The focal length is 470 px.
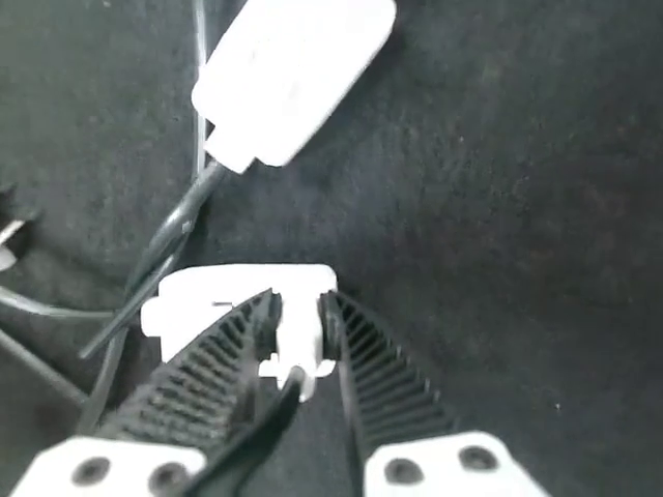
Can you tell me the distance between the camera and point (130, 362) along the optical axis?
0.16 meters

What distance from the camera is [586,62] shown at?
0.390 ft

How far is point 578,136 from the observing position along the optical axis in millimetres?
123

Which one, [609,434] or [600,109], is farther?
[609,434]

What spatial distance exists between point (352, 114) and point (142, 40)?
6.3cm

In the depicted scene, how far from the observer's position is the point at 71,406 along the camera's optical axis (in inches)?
6.58

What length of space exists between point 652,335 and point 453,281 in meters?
0.06

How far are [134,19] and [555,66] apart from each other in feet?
0.37

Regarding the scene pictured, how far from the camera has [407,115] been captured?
0.13 meters

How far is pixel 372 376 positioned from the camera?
98mm

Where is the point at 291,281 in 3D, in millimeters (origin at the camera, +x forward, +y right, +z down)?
(140, -10, 12)

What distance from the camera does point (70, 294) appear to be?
0.16 m

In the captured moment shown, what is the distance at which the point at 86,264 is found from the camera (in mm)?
153

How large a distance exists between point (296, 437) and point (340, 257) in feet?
0.21

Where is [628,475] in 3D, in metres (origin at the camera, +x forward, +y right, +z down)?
(0.143, 0.093, 0.072)

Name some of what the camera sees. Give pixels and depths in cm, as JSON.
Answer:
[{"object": "held plug", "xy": [207, 300], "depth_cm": 14.0}]

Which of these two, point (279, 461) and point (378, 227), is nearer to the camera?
point (378, 227)

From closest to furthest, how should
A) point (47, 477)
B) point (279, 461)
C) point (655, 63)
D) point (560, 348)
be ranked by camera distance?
1. point (47, 477)
2. point (655, 63)
3. point (560, 348)
4. point (279, 461)
